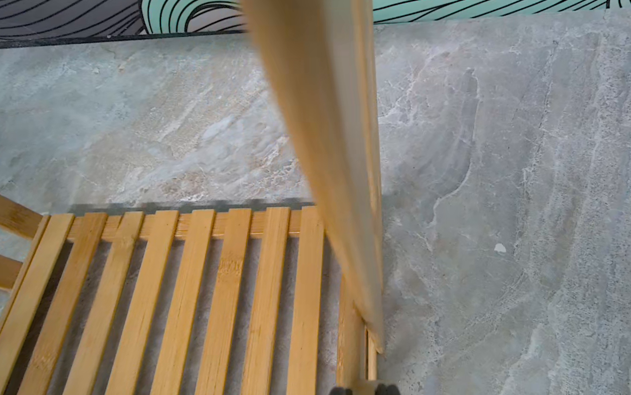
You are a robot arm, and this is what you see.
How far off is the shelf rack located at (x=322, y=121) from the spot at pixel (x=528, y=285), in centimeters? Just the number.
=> 24.2
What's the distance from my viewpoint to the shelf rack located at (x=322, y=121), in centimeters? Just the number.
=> 6.1
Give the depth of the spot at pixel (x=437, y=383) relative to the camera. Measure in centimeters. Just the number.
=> 21.6
